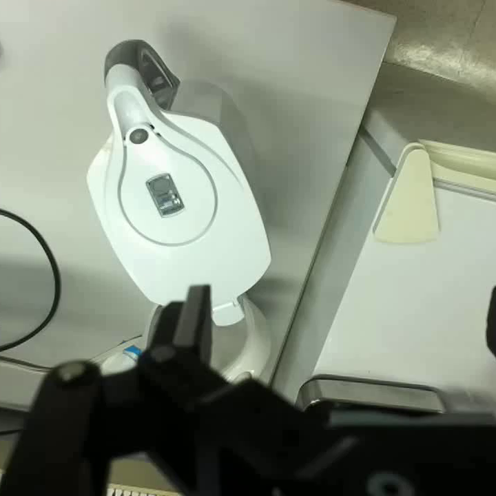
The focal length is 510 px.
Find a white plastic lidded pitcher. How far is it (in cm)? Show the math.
Location: (168, 200)
Edges: (102, 224), (258, 202)
Size in the image = sqrt((258 - 102)**2 + (224 - 202)**2) = 158 px
Actual size ~ 14.5 cm
Distance = focal length * actual size / size in the image = 510 * 14.5 / 158 = 46.8 cm
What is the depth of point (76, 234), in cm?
80.0
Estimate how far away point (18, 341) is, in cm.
89.8
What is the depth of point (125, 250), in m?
0.48
